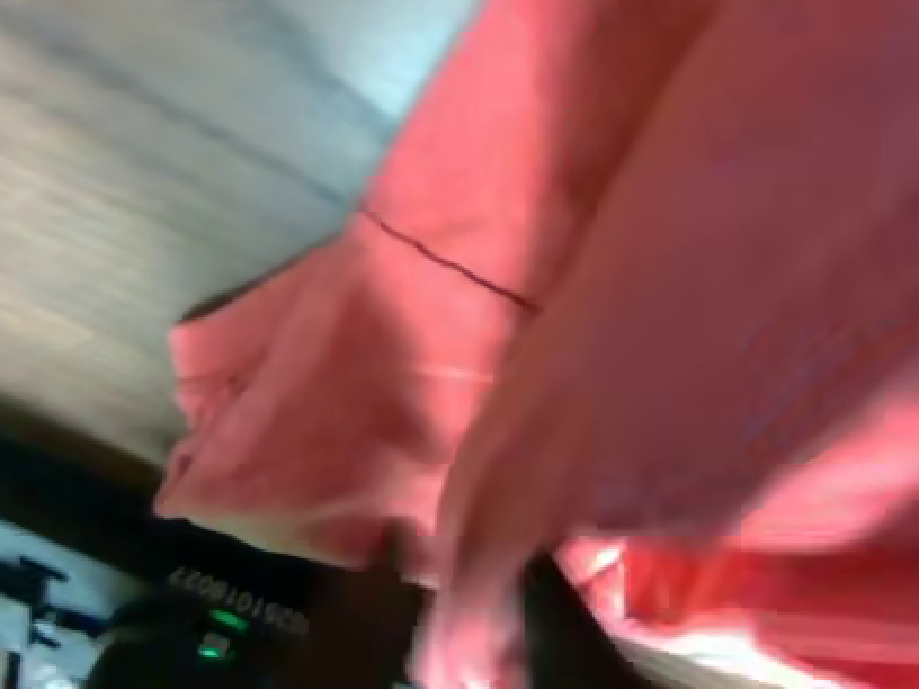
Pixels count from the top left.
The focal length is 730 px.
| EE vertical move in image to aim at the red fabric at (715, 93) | up |
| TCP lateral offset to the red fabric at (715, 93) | 2 inches right |
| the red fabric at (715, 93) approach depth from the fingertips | 2 inches |
